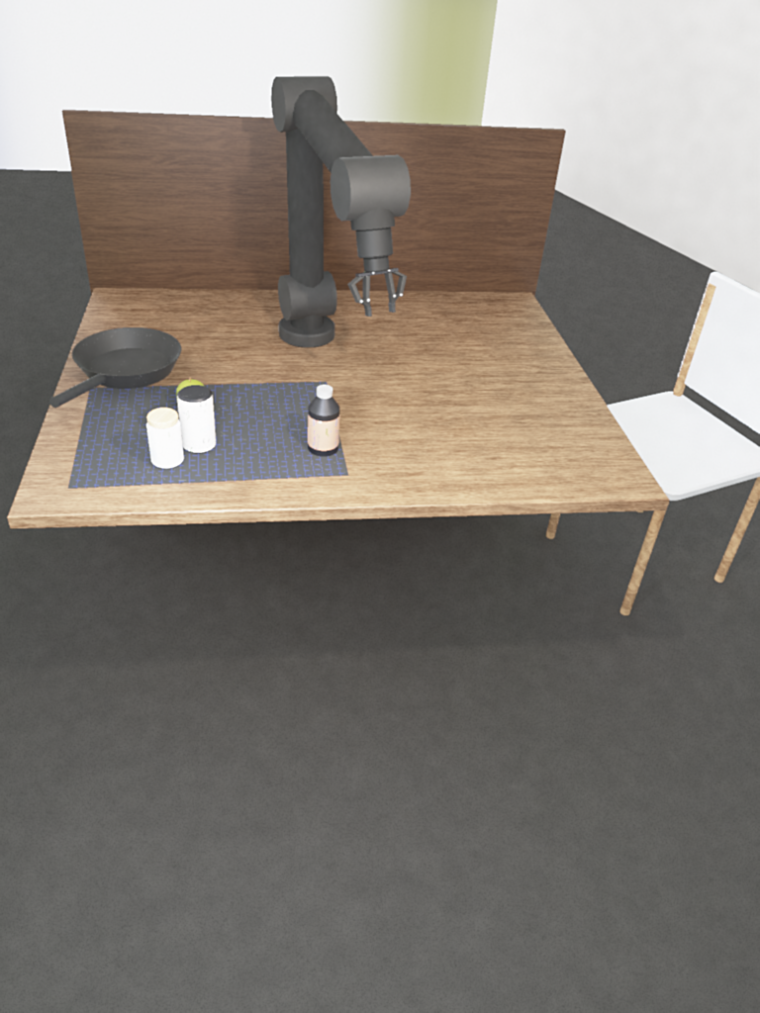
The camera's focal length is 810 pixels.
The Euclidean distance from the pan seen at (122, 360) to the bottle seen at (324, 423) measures 0.60 m.
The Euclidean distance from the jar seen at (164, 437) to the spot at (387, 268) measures 0.53 m.
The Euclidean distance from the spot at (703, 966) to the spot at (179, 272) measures 2.05 m.
